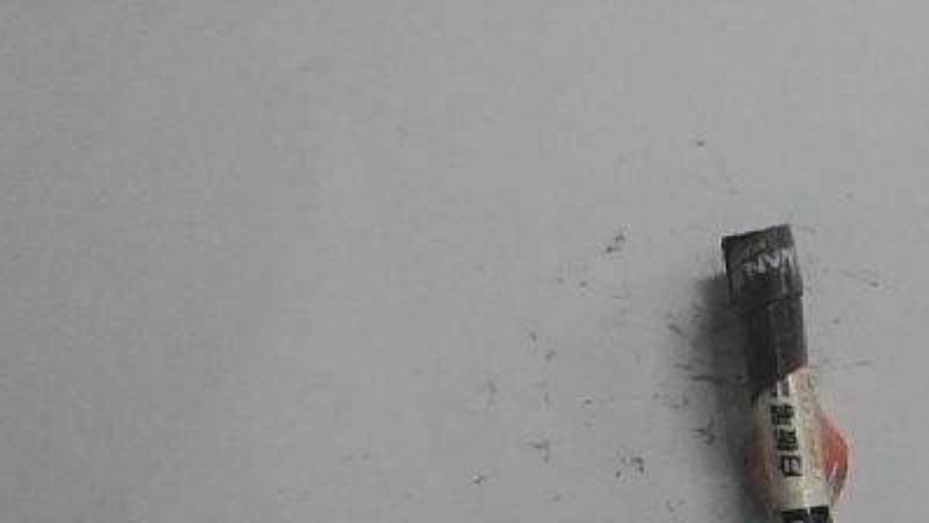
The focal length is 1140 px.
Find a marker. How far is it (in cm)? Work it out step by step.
Location: (797, 442)
Edges: (755, 482), (842, 469)
Size in pixels = sqrt((842 - 755)^2 + (482 - 469)^2) = 88 px
Actual size ≈ 2.5 cm
Depth = focal length * actual size / size in pixels = 1140 * 2.5 / 88 = 32.4 cm
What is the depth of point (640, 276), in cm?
37.0
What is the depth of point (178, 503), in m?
0.371
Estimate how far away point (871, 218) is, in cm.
36.7
